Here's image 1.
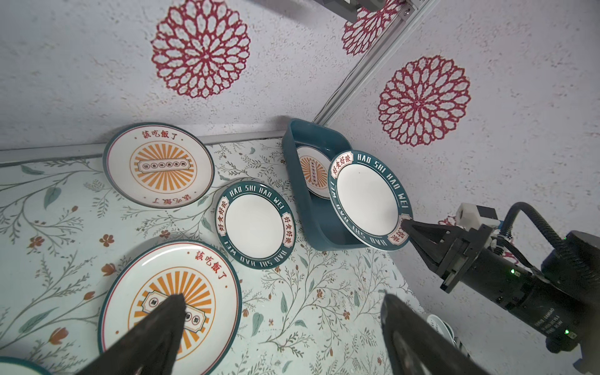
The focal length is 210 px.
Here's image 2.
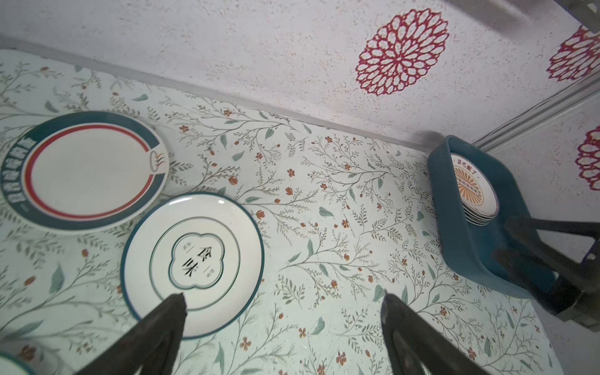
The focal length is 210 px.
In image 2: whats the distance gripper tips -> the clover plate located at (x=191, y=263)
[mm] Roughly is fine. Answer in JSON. {"answer_mm": 238}
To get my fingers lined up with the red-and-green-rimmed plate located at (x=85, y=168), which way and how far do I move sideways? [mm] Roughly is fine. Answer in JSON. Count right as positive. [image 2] {"right_mm": -274}
